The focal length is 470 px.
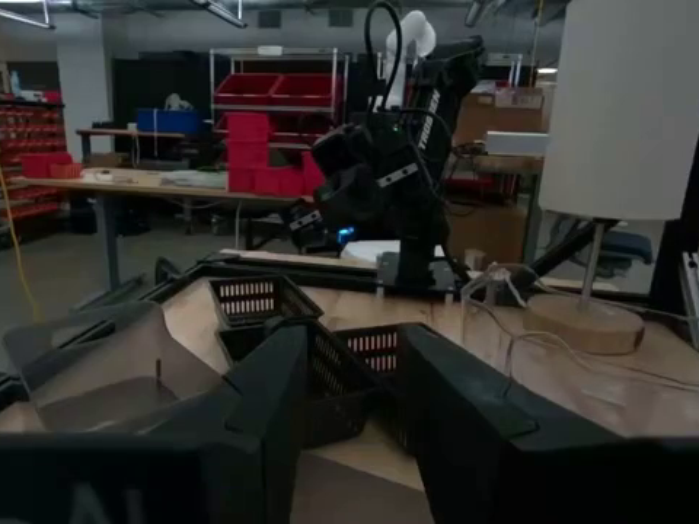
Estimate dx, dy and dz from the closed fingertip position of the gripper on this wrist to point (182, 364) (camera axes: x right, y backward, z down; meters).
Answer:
(-0.162, -0.329, 0.078)

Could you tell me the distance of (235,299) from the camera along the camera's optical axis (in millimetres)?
660

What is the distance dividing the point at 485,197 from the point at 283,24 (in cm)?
346.6

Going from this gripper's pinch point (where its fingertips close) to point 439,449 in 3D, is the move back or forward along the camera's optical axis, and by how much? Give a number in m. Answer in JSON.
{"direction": "back", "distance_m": 0.027}

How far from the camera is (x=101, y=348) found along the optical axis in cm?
44.2

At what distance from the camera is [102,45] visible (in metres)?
4.903

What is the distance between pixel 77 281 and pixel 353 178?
3179mm

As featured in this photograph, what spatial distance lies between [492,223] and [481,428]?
2.613m

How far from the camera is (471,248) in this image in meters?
2.617

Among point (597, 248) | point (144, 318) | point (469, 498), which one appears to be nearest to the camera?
point (469, 498)

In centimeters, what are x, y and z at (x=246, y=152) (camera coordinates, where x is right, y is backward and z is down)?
(-54.9, -247.9, -58.5)

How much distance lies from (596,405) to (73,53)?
19.663ft

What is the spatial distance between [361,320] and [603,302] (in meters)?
0.350

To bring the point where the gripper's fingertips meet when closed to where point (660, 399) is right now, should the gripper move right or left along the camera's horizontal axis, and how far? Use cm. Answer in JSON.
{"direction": "right", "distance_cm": 32.3}

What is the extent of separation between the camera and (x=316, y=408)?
0.364m

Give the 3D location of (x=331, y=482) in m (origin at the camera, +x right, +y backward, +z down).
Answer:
(-0.013, -0.315, 0.148)

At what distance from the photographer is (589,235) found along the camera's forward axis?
2.270ft

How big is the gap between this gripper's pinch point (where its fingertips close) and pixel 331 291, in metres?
0.652

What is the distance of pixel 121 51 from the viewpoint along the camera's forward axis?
5025 mm

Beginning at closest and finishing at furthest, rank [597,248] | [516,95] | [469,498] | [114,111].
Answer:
1. [469,498]
2. [597,248]
3. [516,95]
4. [114,111]

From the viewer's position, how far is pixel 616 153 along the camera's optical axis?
1.865ft

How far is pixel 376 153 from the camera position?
0.560 meters

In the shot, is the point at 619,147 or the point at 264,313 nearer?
the point at 619,147

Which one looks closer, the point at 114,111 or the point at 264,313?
the point at 264,313

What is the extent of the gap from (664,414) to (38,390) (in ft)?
1.965

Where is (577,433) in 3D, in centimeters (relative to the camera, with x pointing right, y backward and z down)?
(2.9, -6.2, 2.2)

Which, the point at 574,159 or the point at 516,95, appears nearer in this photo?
the point at 574,159
